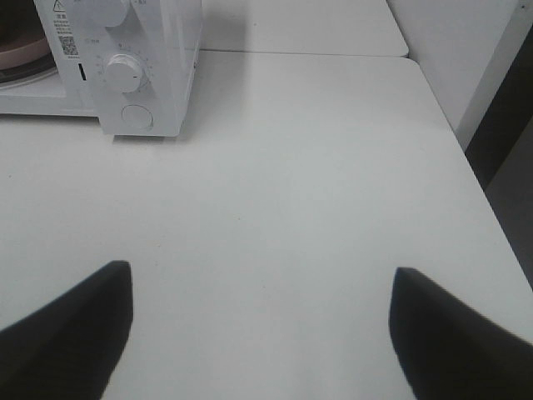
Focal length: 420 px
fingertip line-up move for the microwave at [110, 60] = Left: 15.6 cm; up: 3.7 cm.
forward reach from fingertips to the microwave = 35.7 cm.
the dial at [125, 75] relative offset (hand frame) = Left: 14.0 cm; up: 2.3 cm; forward: 35.1 cm.
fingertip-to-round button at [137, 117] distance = 41.8 cm.
